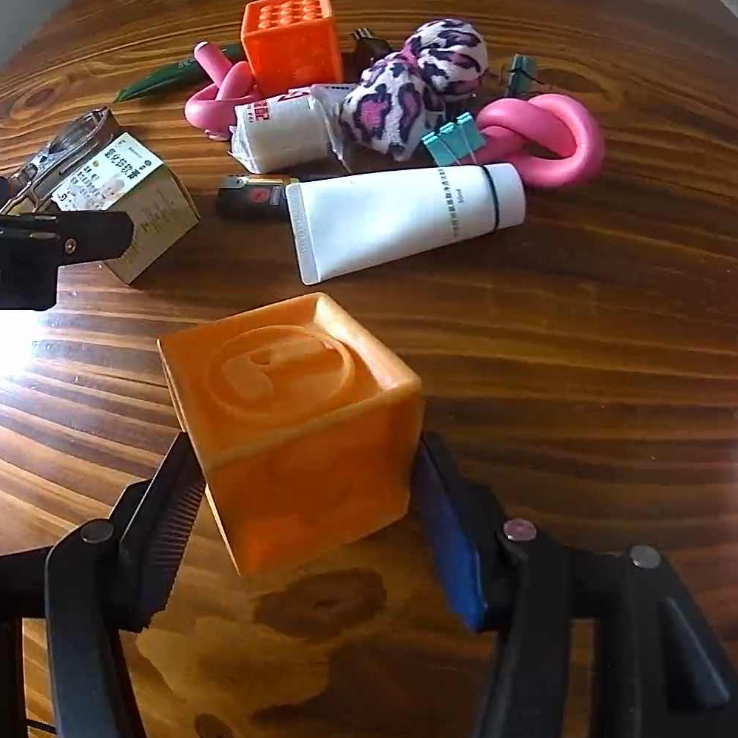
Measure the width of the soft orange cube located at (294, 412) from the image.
About 5.4 cm
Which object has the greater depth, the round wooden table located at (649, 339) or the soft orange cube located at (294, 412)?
The round wooden table
